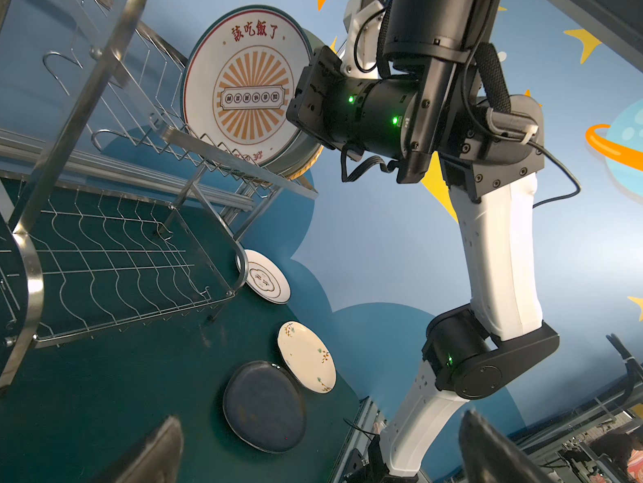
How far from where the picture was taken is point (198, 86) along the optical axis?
38.4 cm

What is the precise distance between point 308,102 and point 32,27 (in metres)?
0.407

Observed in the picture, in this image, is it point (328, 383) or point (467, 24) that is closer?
point (467, 24)

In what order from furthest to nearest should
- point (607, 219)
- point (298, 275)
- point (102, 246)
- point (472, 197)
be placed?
point (298, 275)
point (607, 219)
point (102, 246)
point (472, 197)

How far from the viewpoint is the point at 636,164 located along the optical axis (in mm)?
603

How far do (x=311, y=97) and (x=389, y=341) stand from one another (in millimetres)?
678

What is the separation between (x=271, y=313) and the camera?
70.9cm

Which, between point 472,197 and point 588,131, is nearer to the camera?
point 472,197

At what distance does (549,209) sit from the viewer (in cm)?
64.8

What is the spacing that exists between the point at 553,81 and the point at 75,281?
3.309 ft

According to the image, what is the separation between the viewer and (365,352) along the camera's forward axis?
2.611 feet

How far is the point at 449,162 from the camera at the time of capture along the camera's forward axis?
0.783ft

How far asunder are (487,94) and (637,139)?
26.63 inches

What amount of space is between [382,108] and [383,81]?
0.028 metres

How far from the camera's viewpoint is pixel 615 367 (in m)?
0.589

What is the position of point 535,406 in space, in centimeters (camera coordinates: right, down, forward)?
(51.7, 37.2, 63.3)

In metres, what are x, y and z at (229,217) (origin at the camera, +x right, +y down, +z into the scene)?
(-0.299, -0.068, 0.896)

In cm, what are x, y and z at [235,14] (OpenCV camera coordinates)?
(-11.2, -27.4, 38.5)

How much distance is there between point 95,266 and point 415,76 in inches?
20.18

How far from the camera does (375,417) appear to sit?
28.39 inches

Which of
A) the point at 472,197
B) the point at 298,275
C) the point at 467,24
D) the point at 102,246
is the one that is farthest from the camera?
the point at 298,275

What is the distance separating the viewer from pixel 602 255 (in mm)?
610

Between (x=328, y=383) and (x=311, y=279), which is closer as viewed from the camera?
(x=328, y=383)
